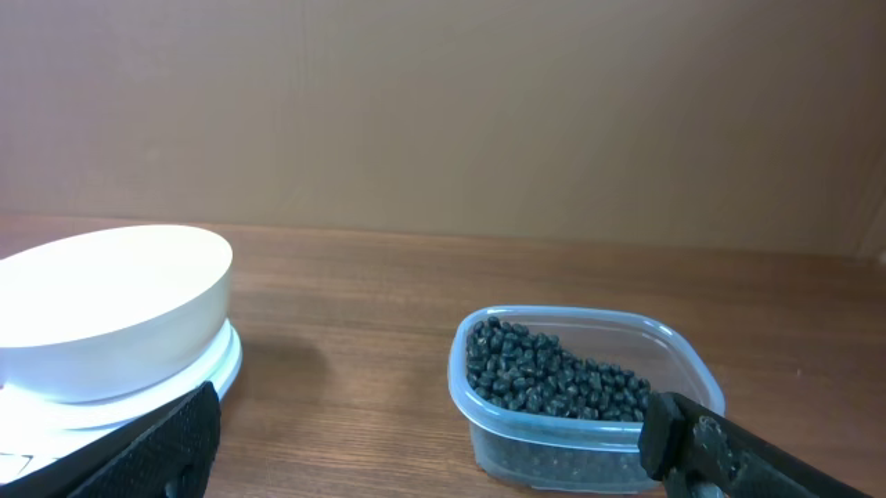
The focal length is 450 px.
Guess how far the bowl at <115, 292> is from the lens. A rough figure will do. Say it as you would aloud.
Answer: Three hundred seventy-two millimetres
How far to the left or right of where the gripper is pointing is the bowl at <115, 292>? A rough figure will do. Say it as you would aloud.
Answer: Left by two hundred seventy-two millimetres
